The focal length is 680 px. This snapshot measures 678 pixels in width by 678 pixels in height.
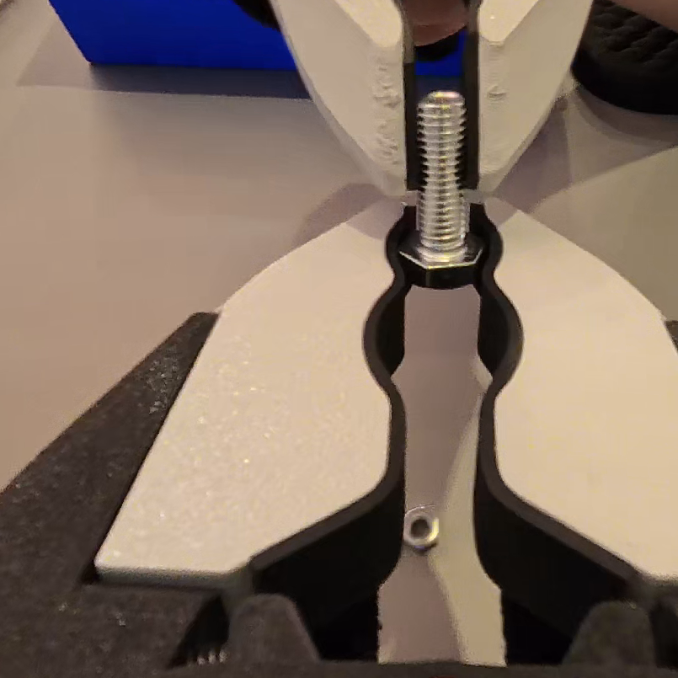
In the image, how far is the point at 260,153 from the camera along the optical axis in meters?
0.364

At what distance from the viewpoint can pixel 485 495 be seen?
7.4 cm

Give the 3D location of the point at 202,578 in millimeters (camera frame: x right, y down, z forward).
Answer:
(-12, 21, 69)

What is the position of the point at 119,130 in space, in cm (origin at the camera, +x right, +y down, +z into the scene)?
(-11.7, -11.8, 38.4)

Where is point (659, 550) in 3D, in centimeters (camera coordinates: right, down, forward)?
(3.1, 2.0, 6.5)

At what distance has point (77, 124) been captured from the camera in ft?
1.282

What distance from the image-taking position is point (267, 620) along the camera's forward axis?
6.4cm

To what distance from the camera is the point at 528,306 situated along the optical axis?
0.095 m

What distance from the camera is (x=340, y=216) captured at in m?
0.336

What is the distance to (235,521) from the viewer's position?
0.240ft

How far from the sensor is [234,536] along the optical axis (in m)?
0.072

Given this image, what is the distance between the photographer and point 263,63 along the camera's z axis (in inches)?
15.39
